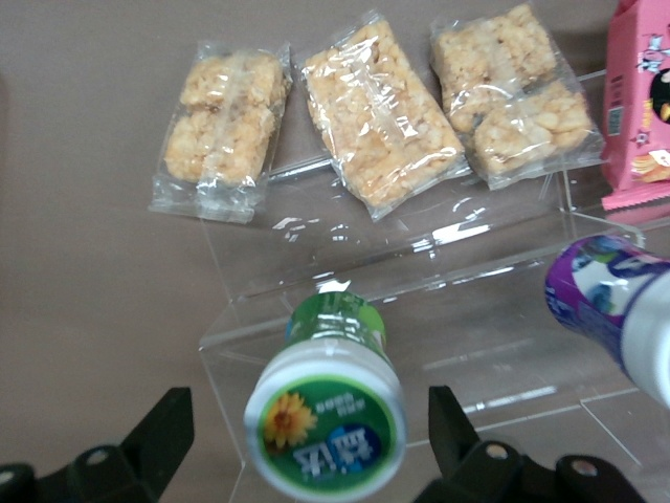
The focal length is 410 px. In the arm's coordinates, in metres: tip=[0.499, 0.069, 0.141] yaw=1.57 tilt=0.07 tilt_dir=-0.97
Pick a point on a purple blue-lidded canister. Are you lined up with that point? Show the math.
Purple blue-lidded canister: at (619, 303)
Going straight down, the gripper lands at: (314, 390)
Error right in the image ≈ 0.112 m
Error up in the image ≈ 0.033 m
Image right, in the arm's axes = (cos(yaw), sin(yaw)) = (cos(1.57), sin(1.57)) = (0.001, 1.000)
Image up, in the arm's axes = (-sin(yaw), cos(yaw)) = (-1.000, 0.001)
Move = error right * image right + error up * image up = 0.112 * (0.001, 1.000) + 0.033 * (-1.000, 0.001) = (-0.033, 0.112) m
New position = tip + move = (0.499, 0.069) + (-0.033, 0.112) = (0.466, 0.181) m
Distance to move = sqrt((-0.033)^2 + 0.112^2) = 0.117 m
Lined up (within 0.02 m)? 0.117 >= 0.02, so no
